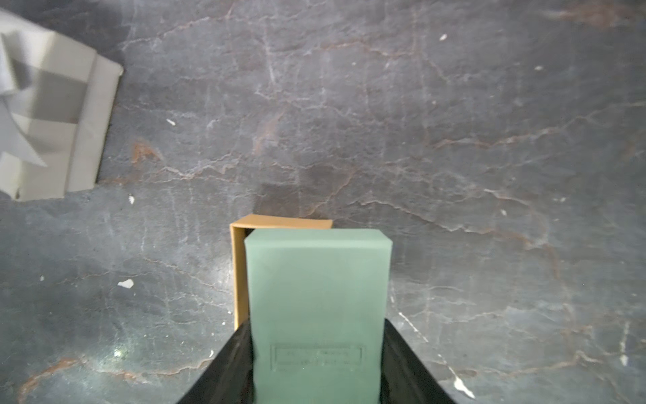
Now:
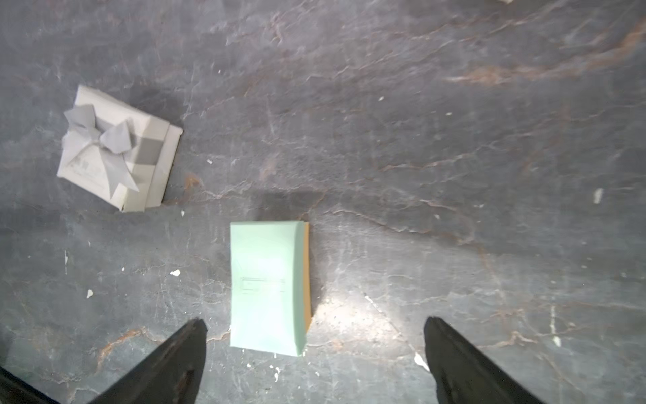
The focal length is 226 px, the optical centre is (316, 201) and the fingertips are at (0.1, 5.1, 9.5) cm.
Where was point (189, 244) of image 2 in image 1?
[146, 245]
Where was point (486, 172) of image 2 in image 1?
[576, 155]
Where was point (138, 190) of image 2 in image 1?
[44, 165]
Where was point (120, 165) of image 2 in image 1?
[3, 119]
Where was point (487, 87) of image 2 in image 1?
[598, 30]
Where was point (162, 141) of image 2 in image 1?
[85, 83]
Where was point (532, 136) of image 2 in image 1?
[644, 107]
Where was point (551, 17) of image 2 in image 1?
out of view
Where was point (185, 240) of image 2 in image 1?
[138, 239]
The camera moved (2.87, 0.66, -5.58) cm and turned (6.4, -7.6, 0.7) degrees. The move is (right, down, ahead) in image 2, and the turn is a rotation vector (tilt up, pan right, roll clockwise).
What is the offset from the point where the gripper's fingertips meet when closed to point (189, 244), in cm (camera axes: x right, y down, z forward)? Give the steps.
Match in image 1: (146, 245)
Lens distortion: small
Without the rotation = (146, 245) rotated by (-6.4, 7.6, -0.7) degrees = (186, 269)
Parallax in y = 269 - 244 = 25 px
Pixels from centre = 269 - 201 = 68 px
Depth = (focal length × move down - pixels from centre × move ahead) / parallax = (226 × 0.66 - 68 × (-5.58)) / 25 = (149.16 - (-379.44)) / 25 = 528.6 / 25 = 21.1 cm
Right of the camera ≈ -11.9 cm
Down from the camera ≈ 3.8 cm
From the fingertips = (right, down, depth) - fingertips = (-11.9, 3.8, 21.1) - (0.1, 5.1, 9.5) = (-12.0, -1.3, 11.6) cm
Would the fingertips close on that exact spot? no
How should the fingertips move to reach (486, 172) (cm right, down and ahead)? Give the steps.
Match in image 1: (576, 155)
Lens distortion: small
Without the rotation = (576, 155) rotated by (-6.4, 7.6, -0.7) degrees = (652, 171)
Parallax in x = 652 - 486 = 166 px
Pixels from centre = 652 - 316 = 336 px
Depth = (focal length × move right - pixels from centre × move ahead) / parallax = (226 × 2.87 - 336 × (-5.58)) / 166 = (648.62 - (-1874.88)) / 166 = 2523.5 / 166 = 15.2 cm
Right of the camera ≈ 11.5 cm
Down from the camera ≈ -1.8 cm
From the fingertips = (right, down, depth) - fingertips = (11.5, -1.8, 15.2) - (0.1, 5.1, 9.5) = (11.4, -6.9, 5.7) cm
Would the fingertips close on that exact spot? no
